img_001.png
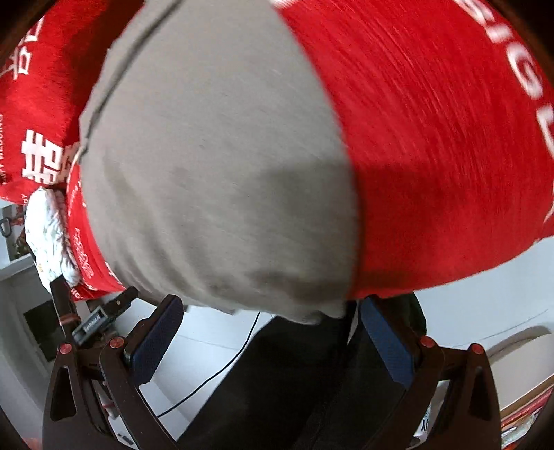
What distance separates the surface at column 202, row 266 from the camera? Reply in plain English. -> I'd say 14.6cm.
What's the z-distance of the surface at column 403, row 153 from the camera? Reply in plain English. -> It's about 7.4cm away.
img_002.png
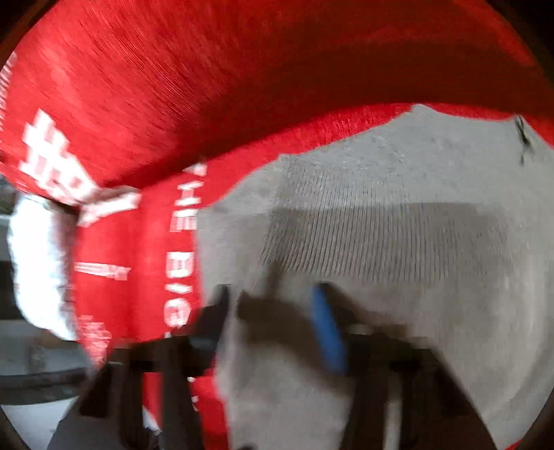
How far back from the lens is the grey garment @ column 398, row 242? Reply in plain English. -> The grey garment @ column 398, row 242 sits about 10.9cm away.
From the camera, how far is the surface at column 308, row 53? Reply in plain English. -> 9.4cm from the camera.
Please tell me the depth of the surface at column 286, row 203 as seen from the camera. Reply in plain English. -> Roughly 14.6cm from the viewpoint.
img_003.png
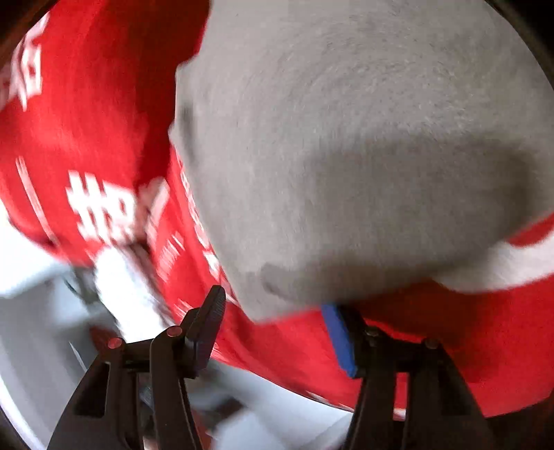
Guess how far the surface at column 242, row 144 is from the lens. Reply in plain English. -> It's 12.3cm away.
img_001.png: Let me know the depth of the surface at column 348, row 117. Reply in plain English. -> Estimated at 7.5cm.
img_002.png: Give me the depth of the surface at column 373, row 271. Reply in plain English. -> I'd say 11.2cm.
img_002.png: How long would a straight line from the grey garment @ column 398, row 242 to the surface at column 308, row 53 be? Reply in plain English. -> Just about 12.8cm.
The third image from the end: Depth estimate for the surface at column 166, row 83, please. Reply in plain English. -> 10.5cm.
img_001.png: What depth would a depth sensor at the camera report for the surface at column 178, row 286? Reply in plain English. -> The camera is 17.5cm from the surface at column 178, row 286.
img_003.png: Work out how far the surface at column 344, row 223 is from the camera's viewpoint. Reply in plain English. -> Depth: 8.9cm.
